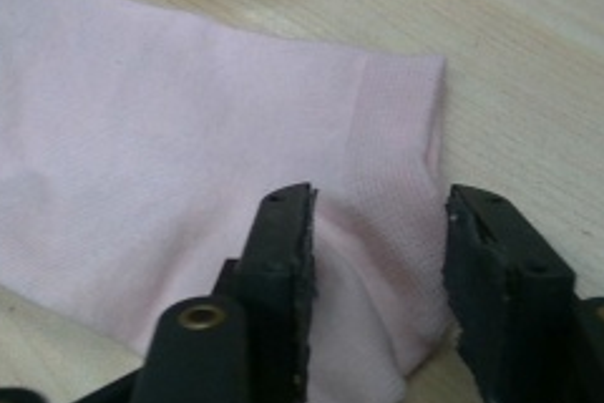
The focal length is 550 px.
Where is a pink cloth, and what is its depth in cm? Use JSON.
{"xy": [59, 127], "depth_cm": 13.6}
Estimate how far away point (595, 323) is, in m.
0.067
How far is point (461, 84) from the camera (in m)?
0.133
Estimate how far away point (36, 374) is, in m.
0.121
